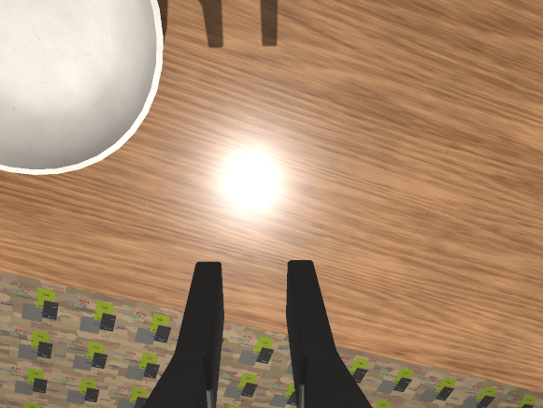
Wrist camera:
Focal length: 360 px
How far does the hand need to go straight ahead to be even with the bowl at (53,60)? Answer in a sentence.
=> Counting only the direction the gripper points, the bowl at (53,60) is ahead of the jaw tips by 12.3 cm.
hand lined up w/ the bowl at (53,60) to within 5 cm?
=> Nope
Question for the scene: gripper goes 30 cm ahead in its facing direction — is point (460,168) still beyond it?
=> Nope
What distance is point (534,281) from the robot's fingertips? Tell me briefly.
=> The separation between the fingertips and point (534,281) measures 27.2 cm.
Estimate the straight-line distance from the gripper tips to point (356,158). Tell me briefly.
=> Point (356,158) lies roughly 14.7 cm from the fingertips.
Left or right of the gripper: point (460,168)? Answer in a sentence.
=> To line up with point (460,168), the gripper must shift right.
